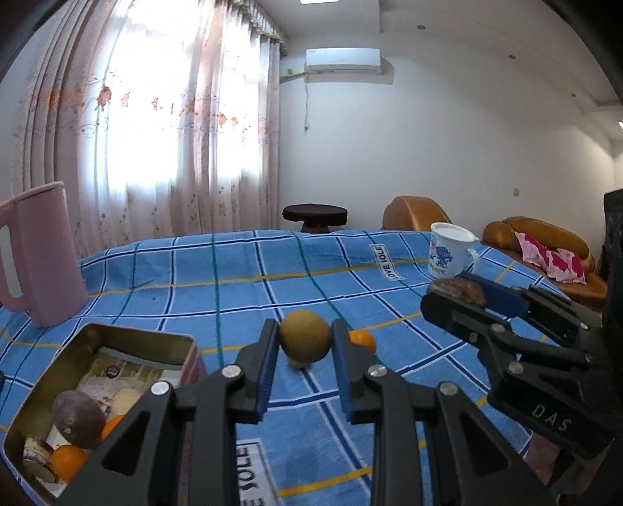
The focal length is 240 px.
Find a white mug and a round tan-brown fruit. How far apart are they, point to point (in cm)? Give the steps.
White mug: at (450, 251), depth ~ 38.5 cm
Round tan-brown fruit: at (305, 337), depth ~ 10.7 cm
Offset across the image ~ 27.9 cm
Depth offset = 38.5 - 10.7 = 27.8 cm
Straight-line distance = sqrt(offset across the image**2 + depth offset**2) = sqrt(27.9**2 + 27.8**2) = 39.4 cm
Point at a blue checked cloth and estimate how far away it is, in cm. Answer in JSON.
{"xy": [241, 296], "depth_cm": 33.9}
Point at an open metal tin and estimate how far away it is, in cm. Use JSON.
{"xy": [183, 343], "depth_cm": 18.5}
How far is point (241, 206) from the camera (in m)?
1.991
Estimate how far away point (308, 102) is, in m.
2.155
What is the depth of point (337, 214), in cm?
205.8
